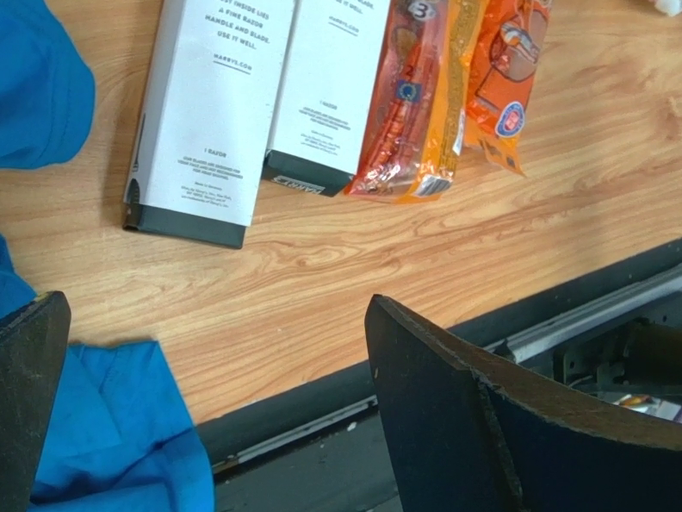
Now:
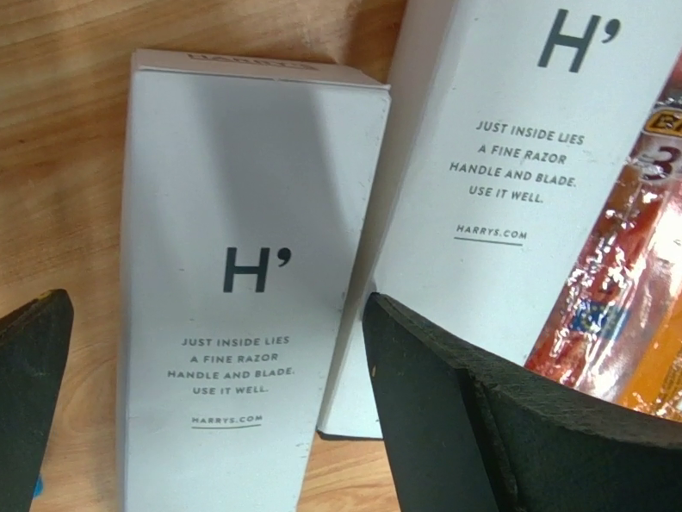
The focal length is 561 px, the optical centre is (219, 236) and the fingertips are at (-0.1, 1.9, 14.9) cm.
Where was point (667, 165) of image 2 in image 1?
[424, 12]
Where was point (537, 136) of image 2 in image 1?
out of view
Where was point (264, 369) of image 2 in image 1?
[255, 32]
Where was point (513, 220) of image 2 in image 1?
[352, 20]
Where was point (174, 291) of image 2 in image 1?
out of view
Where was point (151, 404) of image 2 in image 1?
[192, 39]
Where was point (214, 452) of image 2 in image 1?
[224, 86]
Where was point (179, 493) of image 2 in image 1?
[199, 117]
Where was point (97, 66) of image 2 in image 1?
out of view
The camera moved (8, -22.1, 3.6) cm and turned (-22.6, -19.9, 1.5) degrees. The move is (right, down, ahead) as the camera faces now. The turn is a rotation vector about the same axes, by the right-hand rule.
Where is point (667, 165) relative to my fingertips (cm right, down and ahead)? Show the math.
Match in image 1: (424, 12)
Lens distortion: small
Corrected for the turn = (424, 12) rotated by (22.6, 19.9, -1.5) degrees = (818, -458)
Disparity in y = -458 - 165 = -623 px
Pixels from centre = -458 - 236 = -694 px
Depth = (focal length * move down - pixels from centre * move ahead) / disparity = (561 * (-22.1) - (-694) * 3.6) / (-623) = (-12398.1 - (-2498.4)) / (-623) = -9899.7 / (-623) = 15.9 cm
Right of the camera ~ 12.9 cm
Down from the camera ~ -2.0 cm
From the fingertips = (right, down, depth) - fingertips = (12.9, -2.0, 15.9) - (-0.1, 1.9, 14.9) = (13.0, -3.9, 1.0) cm
Between the fingers? no
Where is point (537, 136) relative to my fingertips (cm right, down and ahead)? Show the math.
Match in image 1: out of view, so can't triangulate
Depth by eye ~ 13.2 cm
Right of the camera = (x - centre x) * depth / focal length = (537 - 219) * 13.2 / 561 = 7.5 cm
Down from the camera = (y - centre y) * depth / focal length = (136 - 236) * 13.2 / 561 = -2.4 cm
From the fingertips = (right, down, depth) - fingertips = (7.5, -2.4, 13.2) - (-0.1, 1.9, 14.9) = (7.6, -4.3, -1.7) cm
Between the fingers? no
